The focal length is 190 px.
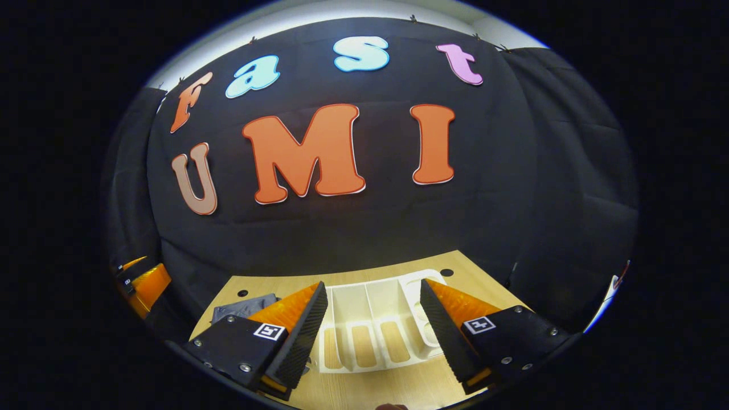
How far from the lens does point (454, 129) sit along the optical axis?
1.777 ft

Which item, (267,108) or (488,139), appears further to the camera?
(488,139)

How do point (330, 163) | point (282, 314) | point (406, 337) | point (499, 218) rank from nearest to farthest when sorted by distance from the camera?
1. point (282, 314)
2. point (406, 337)
3. point (330, 163)
4. point (499, 218)

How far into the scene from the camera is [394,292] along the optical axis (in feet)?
1.373

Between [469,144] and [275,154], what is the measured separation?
681 mm

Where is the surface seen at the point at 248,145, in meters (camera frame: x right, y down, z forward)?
(-0.374, -0.233, 0.464)

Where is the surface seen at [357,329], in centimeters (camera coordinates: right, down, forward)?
(-2.3, 39.1, 41.9)

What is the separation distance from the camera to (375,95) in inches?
18.35

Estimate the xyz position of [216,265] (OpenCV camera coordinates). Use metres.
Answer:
(-0.699, 0.293, 0.603)

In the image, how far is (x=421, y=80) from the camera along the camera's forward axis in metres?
0.462

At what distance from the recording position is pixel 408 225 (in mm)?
669

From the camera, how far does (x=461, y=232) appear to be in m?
0.727

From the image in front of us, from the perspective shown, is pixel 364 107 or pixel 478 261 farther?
pixel 478 261

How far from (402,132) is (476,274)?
668mm

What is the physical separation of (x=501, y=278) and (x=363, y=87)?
139.5 centimetres

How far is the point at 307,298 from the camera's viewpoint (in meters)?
0.108

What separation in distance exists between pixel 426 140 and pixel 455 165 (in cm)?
15.8

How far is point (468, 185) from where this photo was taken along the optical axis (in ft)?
2.092

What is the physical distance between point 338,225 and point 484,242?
0.733m

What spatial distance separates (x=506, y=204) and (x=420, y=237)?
503 millimetres

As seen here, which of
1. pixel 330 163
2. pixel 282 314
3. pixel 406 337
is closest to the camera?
pixel 282 314

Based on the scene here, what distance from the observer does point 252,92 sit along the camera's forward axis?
15.78 inches
